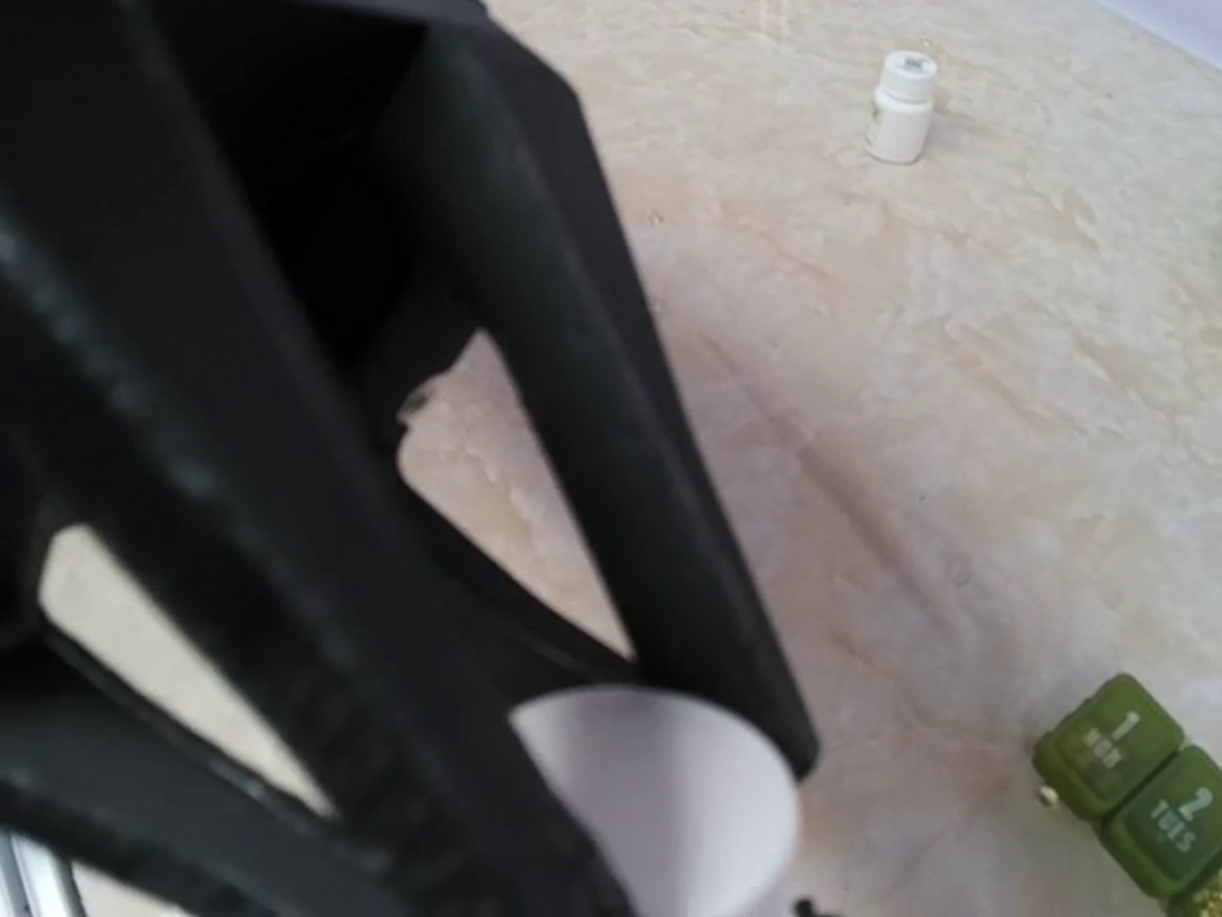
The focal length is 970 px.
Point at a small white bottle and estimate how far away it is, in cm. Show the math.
Location: (902, 119)
Opposite edges: (872, 102), (933, 112)
Size in pixels = sqrt((933 - 872)**2 + (112 - 102)**2) = 62 px
Actual size ~ 2.9 cm
Depth = focal length * actual size / size in pixels = 970 * 2.9 / 62 = 45.4 cm
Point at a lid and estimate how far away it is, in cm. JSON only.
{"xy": [909, 71], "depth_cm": 42.9}
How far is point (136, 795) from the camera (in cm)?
6.6
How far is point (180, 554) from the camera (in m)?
0.048
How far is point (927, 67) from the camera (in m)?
0.430
